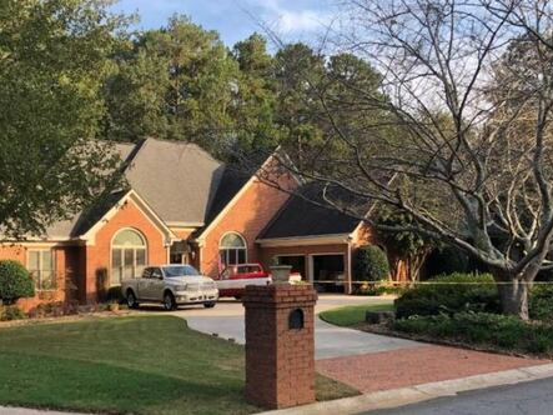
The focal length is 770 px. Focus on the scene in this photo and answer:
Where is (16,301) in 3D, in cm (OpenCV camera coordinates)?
(-1015, 368, 3018)

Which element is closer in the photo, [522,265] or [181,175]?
[522,265]

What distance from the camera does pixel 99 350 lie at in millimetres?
14790

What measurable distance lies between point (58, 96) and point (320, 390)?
929 cm

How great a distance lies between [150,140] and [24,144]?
25.5 m

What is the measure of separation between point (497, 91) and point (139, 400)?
9.94 metres

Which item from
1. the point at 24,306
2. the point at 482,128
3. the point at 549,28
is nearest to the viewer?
the point at 549,28

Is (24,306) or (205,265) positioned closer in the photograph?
(24,306)

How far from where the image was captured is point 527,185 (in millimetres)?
23476

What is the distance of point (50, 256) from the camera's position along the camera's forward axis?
32719mm

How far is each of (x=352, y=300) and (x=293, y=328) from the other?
21.3m

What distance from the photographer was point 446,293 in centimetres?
2022

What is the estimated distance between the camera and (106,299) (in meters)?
33.0

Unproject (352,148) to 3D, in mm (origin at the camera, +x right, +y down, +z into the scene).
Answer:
(1589, -1237, 15953)

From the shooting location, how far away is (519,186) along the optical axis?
20.0 metres

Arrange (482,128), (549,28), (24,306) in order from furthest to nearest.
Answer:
1. (24,306)
2. (482,128)
3. (549,28)

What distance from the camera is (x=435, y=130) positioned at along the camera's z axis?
57.2 feet

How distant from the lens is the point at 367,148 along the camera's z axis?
687 inches

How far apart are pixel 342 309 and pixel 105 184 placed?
9.60 metres

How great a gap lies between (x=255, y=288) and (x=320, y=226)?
2925 centimetres

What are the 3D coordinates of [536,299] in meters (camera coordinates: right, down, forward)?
(6.79, 2.40, 19.89)

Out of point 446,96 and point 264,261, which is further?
point 264,261

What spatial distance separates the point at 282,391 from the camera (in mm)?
9602
